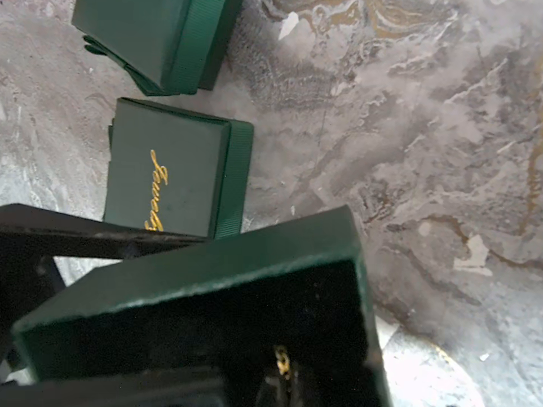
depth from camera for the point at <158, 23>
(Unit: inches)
6.4
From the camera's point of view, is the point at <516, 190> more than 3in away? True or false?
True
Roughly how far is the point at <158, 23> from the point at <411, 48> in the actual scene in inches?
4.2
